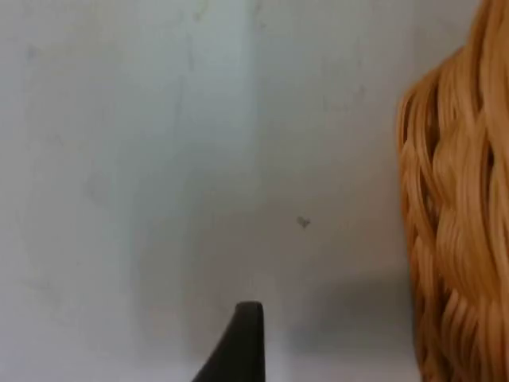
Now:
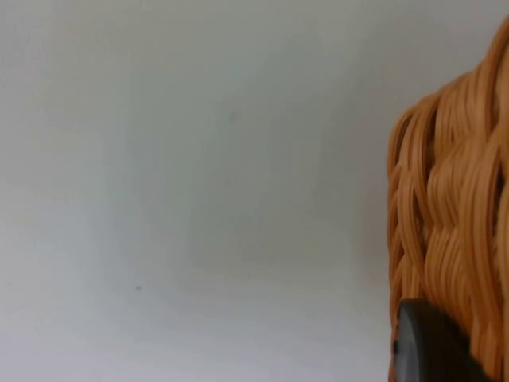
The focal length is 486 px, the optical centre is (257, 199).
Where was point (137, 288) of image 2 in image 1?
out of view
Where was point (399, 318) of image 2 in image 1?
on the gripper
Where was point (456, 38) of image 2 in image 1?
out of view
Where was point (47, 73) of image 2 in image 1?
out of view
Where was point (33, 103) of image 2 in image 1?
out of view
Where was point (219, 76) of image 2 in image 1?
out of view
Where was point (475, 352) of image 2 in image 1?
on the gripper
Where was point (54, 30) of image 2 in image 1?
out of view
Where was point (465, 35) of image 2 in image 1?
out of view
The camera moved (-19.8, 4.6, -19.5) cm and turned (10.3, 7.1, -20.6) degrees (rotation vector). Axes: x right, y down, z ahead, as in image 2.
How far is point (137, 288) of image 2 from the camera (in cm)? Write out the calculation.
Match in image 1: out of view, so can't triangulate
Estimated depth ≈ 23.3 cm
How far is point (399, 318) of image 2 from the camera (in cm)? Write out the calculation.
Match in image 1: it moves with the camera, so can't triangulate
Estimated depth ≈ 13.2 cm
